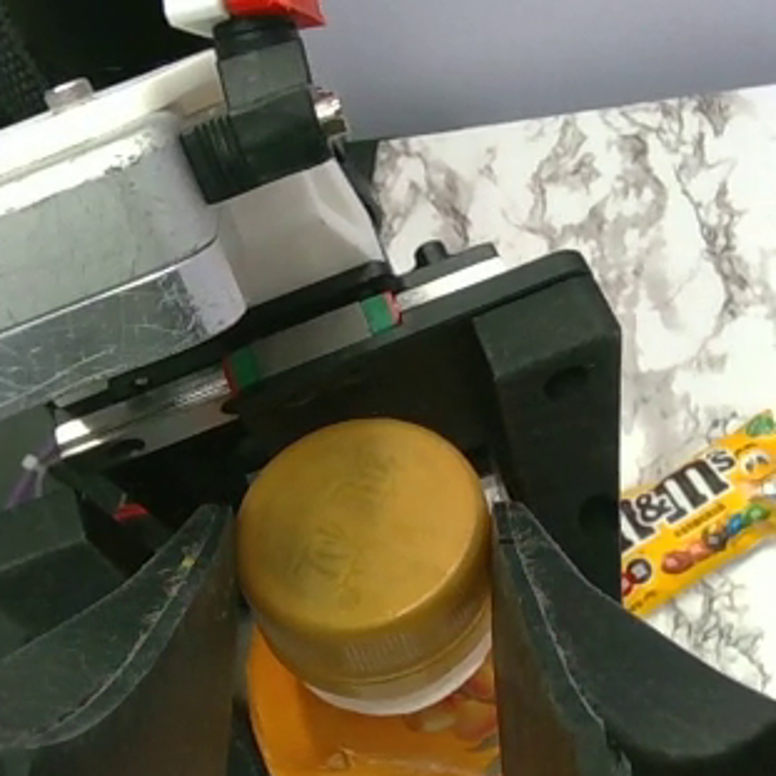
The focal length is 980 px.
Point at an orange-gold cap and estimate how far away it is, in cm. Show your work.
Position in the image: (365, 525)
Opposite edges: (364, 420), (364, 699)
Span in pixels = 699 - 420 = 279 px
True span: about 4.2 cm
Depth = focal length * true span / span in pixels = 980 * 4.2 / 279 = 14.8 cm
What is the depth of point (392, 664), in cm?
14.1
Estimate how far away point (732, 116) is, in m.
0.619
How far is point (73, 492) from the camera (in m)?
0.151
